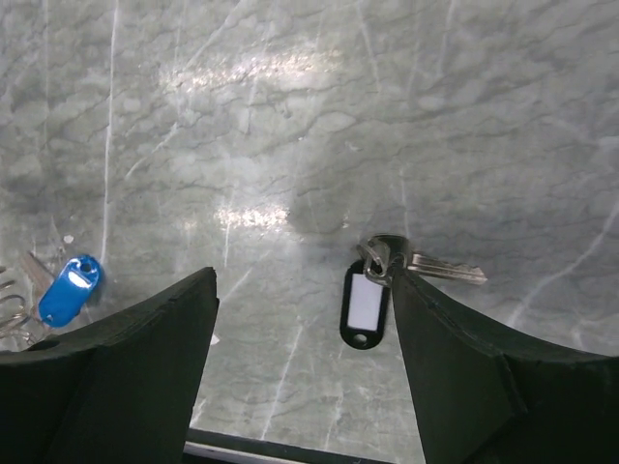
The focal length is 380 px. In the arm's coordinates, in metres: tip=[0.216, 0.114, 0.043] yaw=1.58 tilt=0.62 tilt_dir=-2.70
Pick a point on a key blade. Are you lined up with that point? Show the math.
Key blade: at (427, 266)
Spot straight below the gripper: (328, 246)
Offset right in the picture ≈ 0.046 m
Offset up in the picture ≈ -0.004 m
Picture right, in the arm's axes = (cos(yaw), sin(yaw)) = (cos(1.58), sin(1.58)) = (-0.009, 1.000)
Picture up, in the arm's axes = (-sin(yaw), cos(yaw)) = (-1.000, -0.009)
Move = offset right × picture right + offset up × picture up = 0.046 × (-0.009, 1.000) + (-0.004) × (-1.000, -0.009) = (0.004, 0.046) m
New position = tip + move = (0.216, 0.114) + (0.004, 0.046) = (0.220, 0.160) m
Distance to move = √(0.004² + 0.046²) = 0.046 m
Lined up (within 0.02 m)? 0.046 ≥ 0.02, so no
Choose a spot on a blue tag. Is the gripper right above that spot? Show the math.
Blue tag: at (61, 304)
Spot straight below the gripper: (328, 246)
Offset right in the picture ≈ -0.151 m
Offset up in the picture ≈ -0.043 m
Picture right, in the arm's axes = (cos(yaw), sin(yaw)) = (cos(1.58), sin(1.58)) = (-0.009, 1.000)
Picture up, in the arm's axes = (-sin(yaw), cos(yaw)) = (-1.000, -0.009)
Move = offset right × picture right + offset up × picture up = -0.151 × (-0.009, 1.000) + (-0.043) × (-1.000, -0.009) = (0.044, -0.151) m
New position = tip + move = (0.216, 0.114) + (0.044, -0.151) = (0.260, -0.037) m
Distance to move = √(0.044² + (-0.151)²) = 0.157 m
Lined up (within 0.02 m)? 0.157 ≥ 0.02, so no
